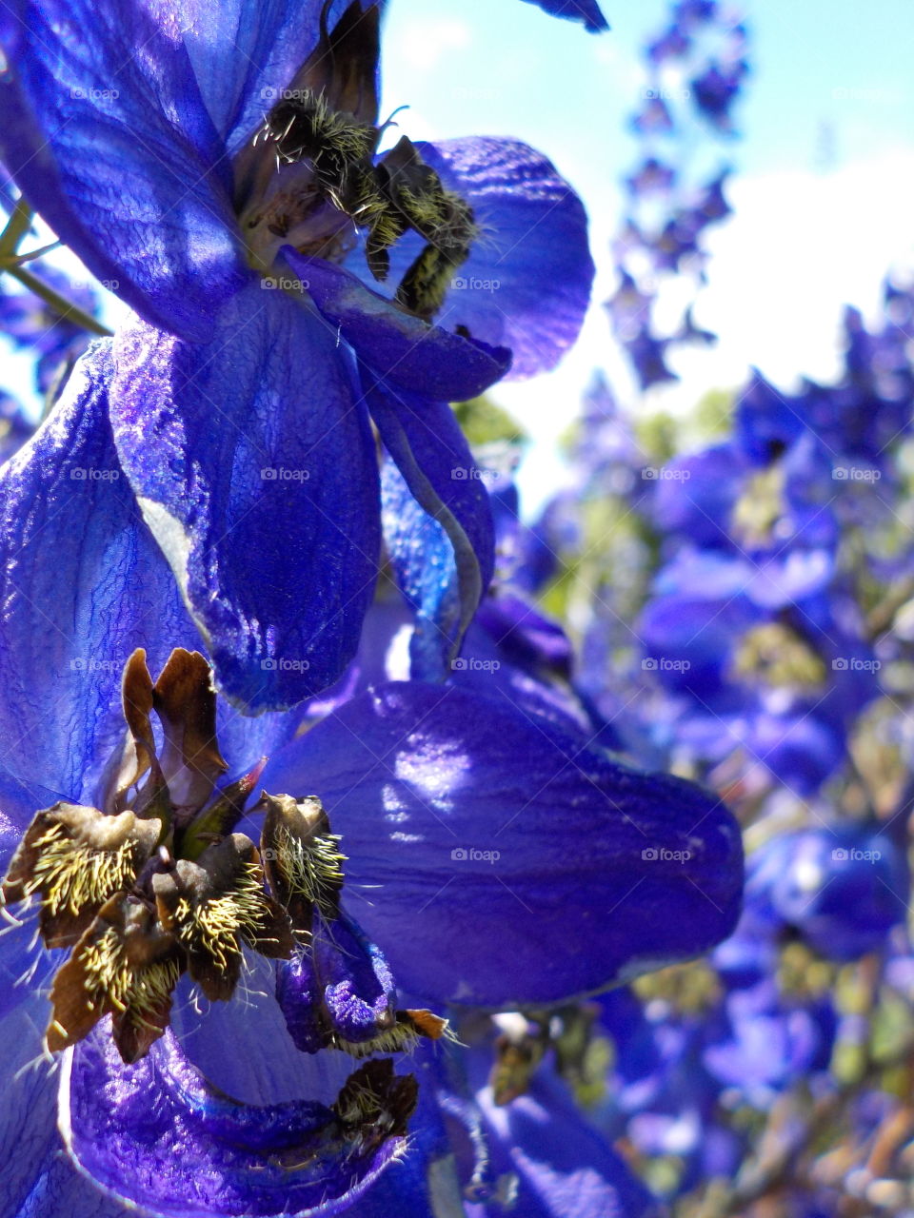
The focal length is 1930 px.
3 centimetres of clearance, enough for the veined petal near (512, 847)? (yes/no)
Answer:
Yes
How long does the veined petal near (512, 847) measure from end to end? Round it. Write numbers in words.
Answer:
Two centimetres
